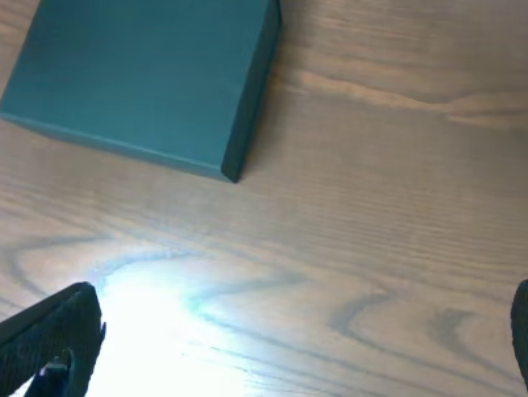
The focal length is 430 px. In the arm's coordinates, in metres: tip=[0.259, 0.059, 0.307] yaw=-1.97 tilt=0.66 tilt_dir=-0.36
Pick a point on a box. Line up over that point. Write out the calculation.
Box: pixel (138, 76)
Going straight down, the gripper lands at: (311, 271)
Offset right in the picture ≈ -0.146 m
Offset up in the picture ≈ 0.160 m
Picture right, in the arm's axes = (cos(yaw), sin(yaw)) = (cos(-1.97), sin(-1.97)) = (-0.389, -0.921)
Picture up, in the arm's axes = (-sin(yaw), cos(yaw)) = (0.921, -0.389)
Move = offset right × picture right + offset up × picture up = -0.146 × (-0.389, -0.921) + 0.160 × (0.921, -0.389) = (0.204, 0.072) m
Target = tip + move = (0.259, 0.059) + (0.204, 0.072) = (0.463, 0.131) m
Distance to move = √(0.204² + 0.072²) = 0.216 m
Lined up before the move (within 0.02 m)? 0.216 ≥ 0.02, so no
